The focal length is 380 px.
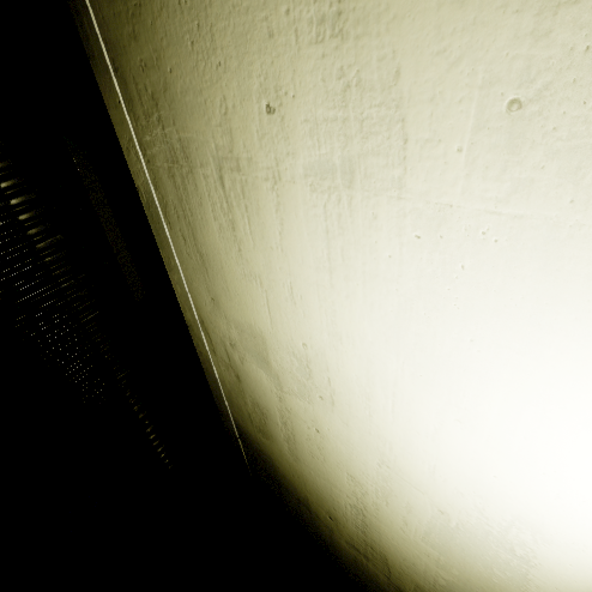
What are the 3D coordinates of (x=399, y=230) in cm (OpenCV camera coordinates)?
(44, -28, 169)

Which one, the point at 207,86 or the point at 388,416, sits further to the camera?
the point at 388,416

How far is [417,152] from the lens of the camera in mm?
1465

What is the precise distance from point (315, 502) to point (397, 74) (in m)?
4.08

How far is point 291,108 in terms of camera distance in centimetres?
173

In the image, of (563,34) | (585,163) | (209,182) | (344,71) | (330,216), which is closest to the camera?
(563,34)

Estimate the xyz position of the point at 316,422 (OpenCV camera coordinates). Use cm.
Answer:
(16, 103, 315)

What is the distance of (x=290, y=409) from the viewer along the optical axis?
3.36 metres

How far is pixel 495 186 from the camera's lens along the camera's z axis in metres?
1.35

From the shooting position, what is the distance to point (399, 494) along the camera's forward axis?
9.36 ft

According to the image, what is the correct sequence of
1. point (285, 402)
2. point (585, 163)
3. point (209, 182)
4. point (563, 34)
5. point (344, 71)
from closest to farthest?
point (563, 34), point (585, 163), point (344, 71), point (209, 182), point (285, 402)

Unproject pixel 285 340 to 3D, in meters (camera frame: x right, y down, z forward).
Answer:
(-0.08, 0.33, 2.81)

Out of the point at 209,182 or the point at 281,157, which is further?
the point at 209,182

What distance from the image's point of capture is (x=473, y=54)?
120 centimetres

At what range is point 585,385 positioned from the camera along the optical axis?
1.51 meters

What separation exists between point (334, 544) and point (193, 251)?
372cm

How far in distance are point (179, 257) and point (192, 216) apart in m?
0.62

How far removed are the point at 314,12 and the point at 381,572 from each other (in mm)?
4597

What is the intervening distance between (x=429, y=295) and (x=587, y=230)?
627 mm

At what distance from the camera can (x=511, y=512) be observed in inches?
84.7

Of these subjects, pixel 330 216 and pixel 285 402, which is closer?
pixel 330 216

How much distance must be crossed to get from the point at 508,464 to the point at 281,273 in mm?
1573

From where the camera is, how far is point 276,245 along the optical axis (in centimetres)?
230
